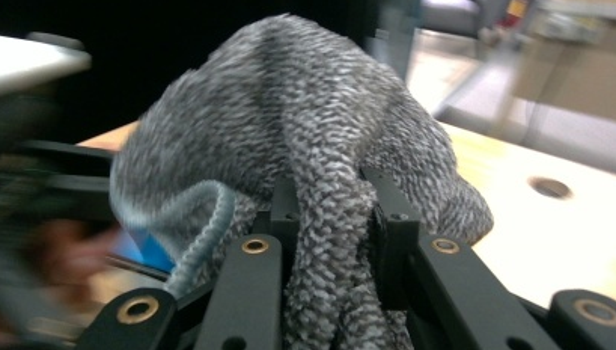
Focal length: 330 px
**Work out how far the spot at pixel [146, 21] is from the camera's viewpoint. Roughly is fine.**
approximately 93 centimetres

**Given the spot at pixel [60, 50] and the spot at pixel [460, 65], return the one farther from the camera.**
the spot at pixel [460, 65]

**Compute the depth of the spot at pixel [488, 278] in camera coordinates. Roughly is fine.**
approximately 6 centimetres

